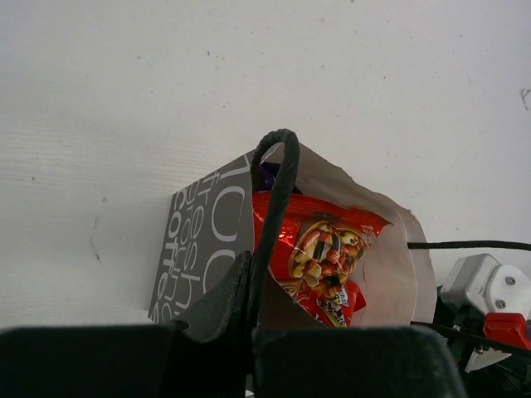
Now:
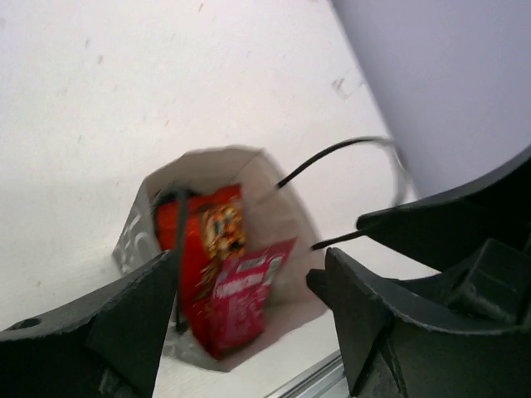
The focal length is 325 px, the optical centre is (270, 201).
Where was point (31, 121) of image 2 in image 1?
[298, 28]
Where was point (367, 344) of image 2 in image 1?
on the gripper
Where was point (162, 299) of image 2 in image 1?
on the gripper
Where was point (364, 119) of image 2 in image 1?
out of view
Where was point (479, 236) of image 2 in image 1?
moved
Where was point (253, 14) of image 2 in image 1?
out of view
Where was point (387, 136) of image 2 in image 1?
out of view
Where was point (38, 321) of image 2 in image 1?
on the gripper
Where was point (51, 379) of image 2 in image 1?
on the gripper
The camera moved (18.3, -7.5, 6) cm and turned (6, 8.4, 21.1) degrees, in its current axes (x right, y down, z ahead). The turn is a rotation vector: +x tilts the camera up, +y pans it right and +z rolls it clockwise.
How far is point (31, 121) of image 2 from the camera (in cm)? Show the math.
Same point in image 1: (298, 28)
Lens distortion: small
With the camera's turn undone = (298, 28) rotated by (-6, -8.4, -21.1) degrees = (195, 77)
Parallax in x = 195 - 31 = 164 px
Pixels from centre = 195 - 270 = -75 px
Depth = (focal length * move right - pixels from centre * move ahead) / parallax = (325 * 18.3 - (-75) * 6) / 164 = (5947.5 - (-450)) / 164 = 6397.5 / 164 = 39.0 cm
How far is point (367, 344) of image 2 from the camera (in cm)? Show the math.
Same point in image 1: it moves with the camera, so can't triangulate
Depth by eye ≈ 9.3 cm
